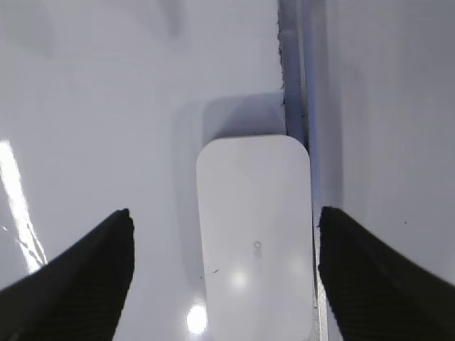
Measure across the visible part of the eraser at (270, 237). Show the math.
Actual span ≈ 6.3 cm
Edge pixels: (202, 241), (311, 236)
Apparent span = √((311 − 202)² + (241 − 236)²) = 109 px
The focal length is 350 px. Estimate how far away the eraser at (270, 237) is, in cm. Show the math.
Distance = focal length × actual span ÷ apparent span = 350 × 6.3 ÷ 109 = 20.2 cm
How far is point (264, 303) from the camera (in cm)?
21.3
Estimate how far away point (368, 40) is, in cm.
20.2
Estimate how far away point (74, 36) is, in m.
0.196
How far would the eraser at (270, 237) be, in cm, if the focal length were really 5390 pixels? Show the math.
Distance = focal length × actual span ÷ apparent span = 5390 × 6.3 ÷ 109 = 311.5 cm
